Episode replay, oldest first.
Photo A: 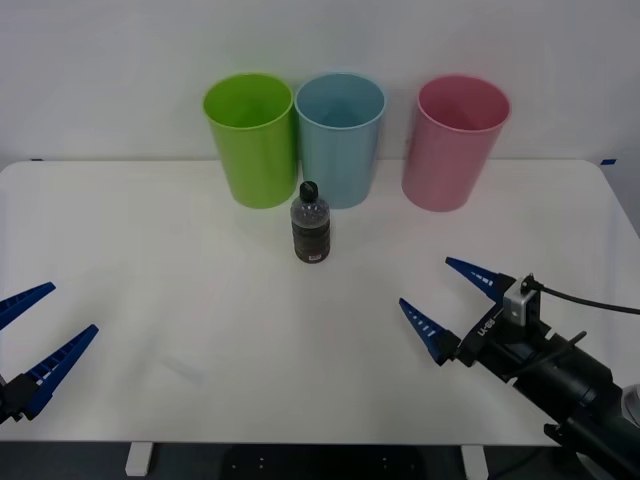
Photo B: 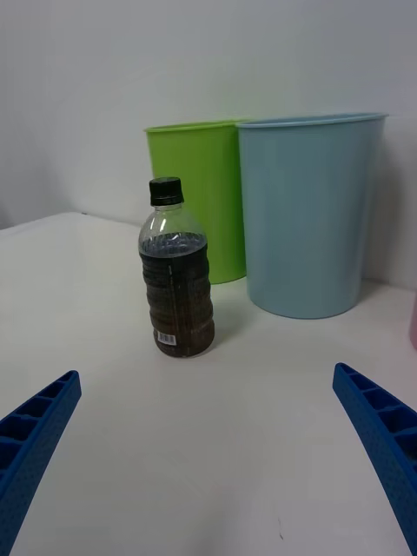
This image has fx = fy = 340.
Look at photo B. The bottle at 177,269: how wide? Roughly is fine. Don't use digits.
six centimetres
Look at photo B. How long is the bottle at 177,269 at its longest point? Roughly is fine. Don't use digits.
eighteen centimetres
